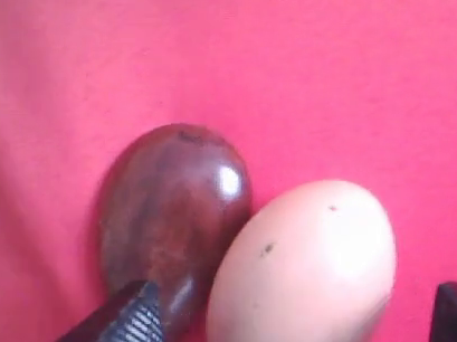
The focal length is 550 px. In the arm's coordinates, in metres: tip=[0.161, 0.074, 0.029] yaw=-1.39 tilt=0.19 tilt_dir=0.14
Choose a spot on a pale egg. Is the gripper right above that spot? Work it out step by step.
Pale egg: at (302, 284)
Where the gripper would land: (301, 322)
Error right in the picture ≈ 0.000 m
Error up in the picture ≈ 0.008 m
Picture right, in the arm's axes = (cos(yaw), sin(yaw)) = (cos(-1.39), sin(-1.39)) = (0.180, -0.984)
Picture up, in the arm's axes = (-sin(yaw), cos(yaw)) = (0.984, 0.180)
Move = error right × picture right + error up × picture up = 0.000 × (0.180, -0.984) + 0.008 × (0.984, 0.180) = (0.008, 0.001) m
Goal = tip + move = (0.161, 0.074) + (0.008, 0.001) = (0.169, 0.075) m
Length of the move = √(0.008² + 0.001²) = 0.008 m
Lined up (within 0.02 m)? 0.008 < 0.02, so yes
